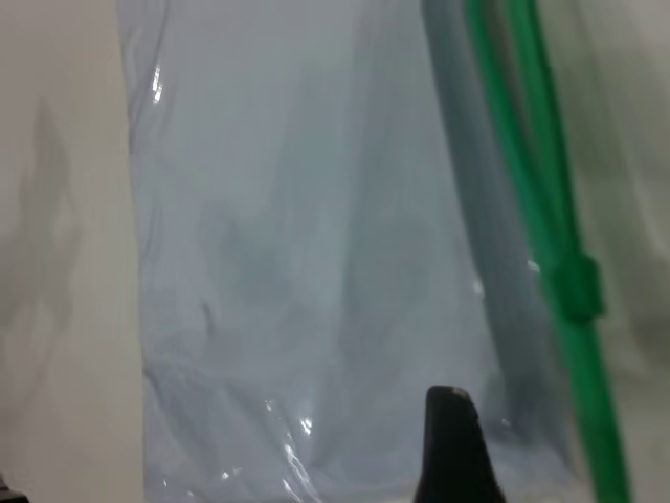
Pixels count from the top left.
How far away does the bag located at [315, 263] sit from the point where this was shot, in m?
roughly 0.222 m
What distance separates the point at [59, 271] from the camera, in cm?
roughly 41.8 cm
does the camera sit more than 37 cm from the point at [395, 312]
no
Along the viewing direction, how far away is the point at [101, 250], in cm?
roughly 36.8 cm
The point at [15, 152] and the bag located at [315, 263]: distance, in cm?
roughly 37.3 cm
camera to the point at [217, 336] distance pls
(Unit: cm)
roughly 26.9 cm
